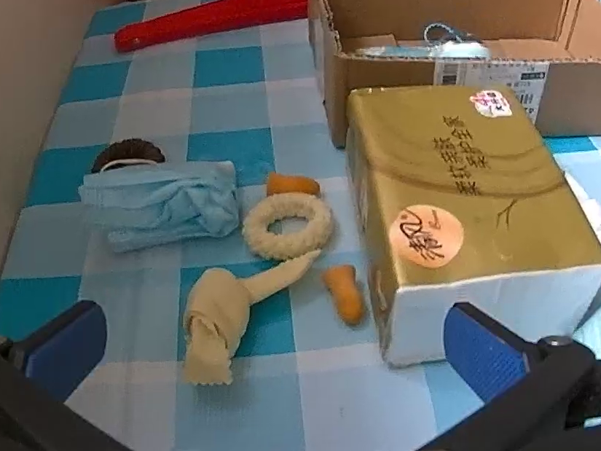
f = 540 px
(1) How far are the cardboard box at (599, 92) and the blue face mask at (149, 204) from each other in inches? Return JSON.
Solution: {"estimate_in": 11.5}
(2) distance camera the blue face mask at (149, 204)
[inches] Return JSON.
Solution: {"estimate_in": 11.0}
(3) Distance from camera: which is greater, the beige cloth at (218, 306) or the cardboard box at (599, 92)? Return JSON.
Solution: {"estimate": "cardboard box"}
(4) Along its longest axis, how long is the blue face mask at (149, 204) in inches? Return JSON.
Solution: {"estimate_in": 3.2}
(5) How wide does the hand have to open to take the blue face mask at (149, 204) in inches? Return JSON.
Solution: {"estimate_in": 1.7}
